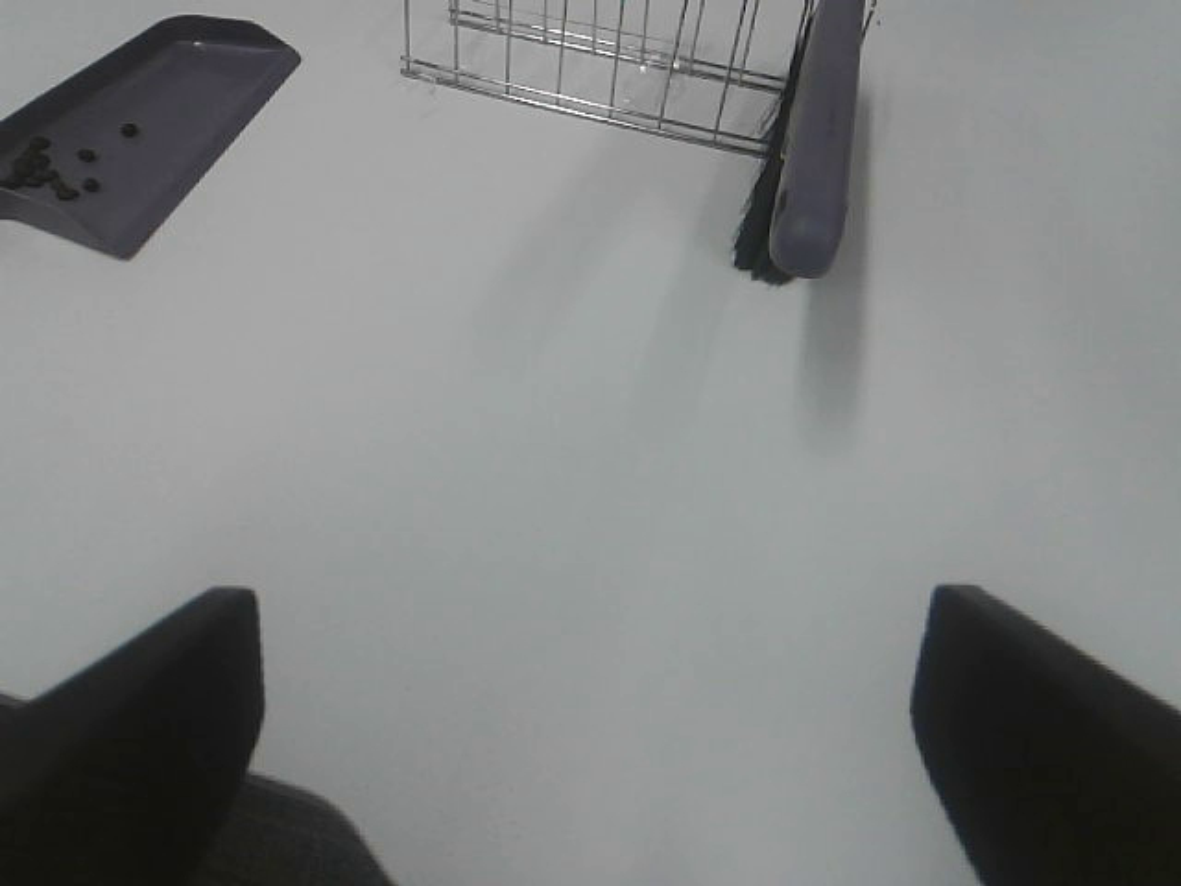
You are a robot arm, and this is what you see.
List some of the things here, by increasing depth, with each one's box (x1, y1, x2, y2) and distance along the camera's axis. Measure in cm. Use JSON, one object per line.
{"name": "black brush", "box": [734, 0, 814, 284], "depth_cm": 54.9}
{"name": "gray dustpan", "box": [0, 17, 301, 258], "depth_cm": 55.4}
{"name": "metal wire basket", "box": [402, 0, 816, 155], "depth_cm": 67.2}

